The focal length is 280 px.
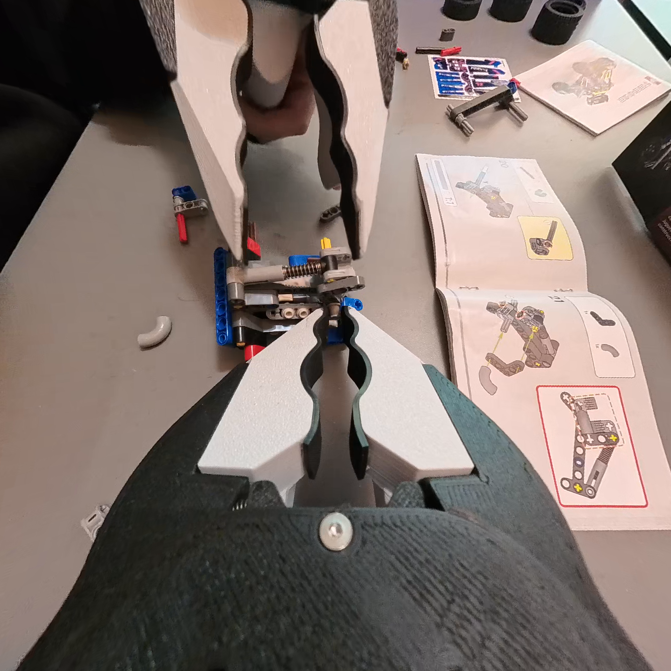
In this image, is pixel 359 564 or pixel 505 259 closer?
pixel 359 564

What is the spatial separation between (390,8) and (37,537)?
28.2cm

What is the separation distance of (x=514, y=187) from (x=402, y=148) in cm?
9.7

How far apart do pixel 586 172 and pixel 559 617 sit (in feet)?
1.053

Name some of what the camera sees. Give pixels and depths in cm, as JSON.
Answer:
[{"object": "sticker sheet", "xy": [468, 76], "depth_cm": 29.0}, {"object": "grey spring shock absorber", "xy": [301, 270], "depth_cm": 13.5}, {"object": "grey table", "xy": [91, 399], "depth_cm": 15.3}, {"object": "open instruction booklet", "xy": [526, 326], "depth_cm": 16.5}]

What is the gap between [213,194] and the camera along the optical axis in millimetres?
112

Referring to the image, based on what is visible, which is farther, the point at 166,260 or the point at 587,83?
the point at 587,83

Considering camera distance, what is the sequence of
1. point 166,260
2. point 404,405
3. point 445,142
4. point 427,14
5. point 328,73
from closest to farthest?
1. point 404,405
2. point 328,73
3. point 166,260
4. point 445,142
5. point 427,14

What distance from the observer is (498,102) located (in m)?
0.273

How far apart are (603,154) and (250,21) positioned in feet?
1.004

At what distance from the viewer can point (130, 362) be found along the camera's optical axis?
162mm

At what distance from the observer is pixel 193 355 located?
0.541ft

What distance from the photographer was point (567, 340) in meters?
0.162

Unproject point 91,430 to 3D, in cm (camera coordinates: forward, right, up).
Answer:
(14.7, -12.7, -4.9)

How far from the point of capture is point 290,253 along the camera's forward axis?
196 mm

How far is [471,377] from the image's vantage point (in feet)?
0.518

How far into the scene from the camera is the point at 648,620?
123 millimetres

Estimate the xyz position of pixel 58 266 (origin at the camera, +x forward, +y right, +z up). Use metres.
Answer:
(0.185, -0.182, 0.046)
